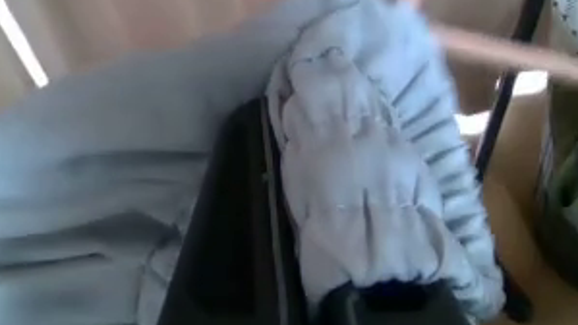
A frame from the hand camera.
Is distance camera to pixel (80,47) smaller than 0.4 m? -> No.
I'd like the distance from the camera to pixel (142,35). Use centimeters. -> Roughly 77.7 cm.
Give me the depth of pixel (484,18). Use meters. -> Roughly 1.088 m.
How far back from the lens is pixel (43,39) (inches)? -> Roughly 25.7 in.
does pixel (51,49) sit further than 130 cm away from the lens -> No.
